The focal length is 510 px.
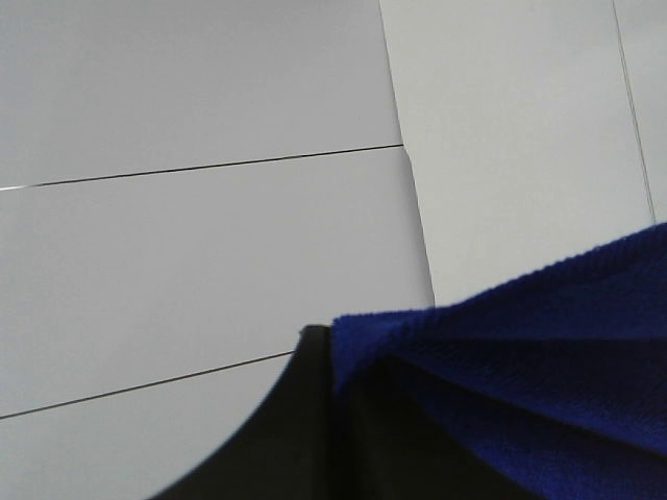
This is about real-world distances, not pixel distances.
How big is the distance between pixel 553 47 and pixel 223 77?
63.9cm

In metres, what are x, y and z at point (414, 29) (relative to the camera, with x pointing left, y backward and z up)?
(-0.166, -1.039, 0.397)

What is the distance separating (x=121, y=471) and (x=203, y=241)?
44.8 centimetres

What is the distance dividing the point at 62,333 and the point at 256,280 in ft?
1.19

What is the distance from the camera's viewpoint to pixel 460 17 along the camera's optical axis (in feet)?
2.90

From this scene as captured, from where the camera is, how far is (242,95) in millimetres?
1065

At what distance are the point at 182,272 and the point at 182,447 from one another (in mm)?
332

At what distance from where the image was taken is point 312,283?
42.03 inches

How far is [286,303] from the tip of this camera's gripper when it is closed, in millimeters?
943

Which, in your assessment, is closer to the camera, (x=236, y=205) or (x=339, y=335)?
(x=339, y=335)

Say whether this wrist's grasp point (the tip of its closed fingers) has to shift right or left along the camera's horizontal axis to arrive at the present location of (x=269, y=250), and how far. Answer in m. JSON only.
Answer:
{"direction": "left", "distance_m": 0.127}

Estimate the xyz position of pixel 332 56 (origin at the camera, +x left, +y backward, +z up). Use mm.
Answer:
(-3, -1126, 372)

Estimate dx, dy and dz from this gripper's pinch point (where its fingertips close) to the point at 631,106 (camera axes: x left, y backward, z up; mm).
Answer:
(-339, -467, 168)

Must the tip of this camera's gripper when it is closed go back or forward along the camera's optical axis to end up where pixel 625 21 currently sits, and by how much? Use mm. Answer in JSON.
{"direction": "forward", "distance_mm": 458}

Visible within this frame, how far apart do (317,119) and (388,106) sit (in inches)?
6.58

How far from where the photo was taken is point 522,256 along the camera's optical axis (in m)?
0.81

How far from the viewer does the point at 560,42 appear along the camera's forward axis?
0.68 metres

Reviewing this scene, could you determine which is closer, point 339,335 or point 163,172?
point 339,335

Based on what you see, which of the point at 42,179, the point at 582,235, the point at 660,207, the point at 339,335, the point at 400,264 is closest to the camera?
the point at 339,335

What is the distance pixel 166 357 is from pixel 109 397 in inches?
4.63

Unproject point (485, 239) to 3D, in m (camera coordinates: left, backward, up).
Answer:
(-0.269, -0.901, -0.021)

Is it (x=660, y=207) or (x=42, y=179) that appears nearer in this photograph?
(x=660, y=207)

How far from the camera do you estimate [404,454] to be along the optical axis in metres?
0.07

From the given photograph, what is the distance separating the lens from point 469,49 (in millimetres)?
869

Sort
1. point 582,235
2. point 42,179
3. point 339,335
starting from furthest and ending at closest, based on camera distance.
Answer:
1. point 42,179
2. point 582,235
3. point 339,335

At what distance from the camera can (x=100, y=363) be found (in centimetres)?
95.9

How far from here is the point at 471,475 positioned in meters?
0.06
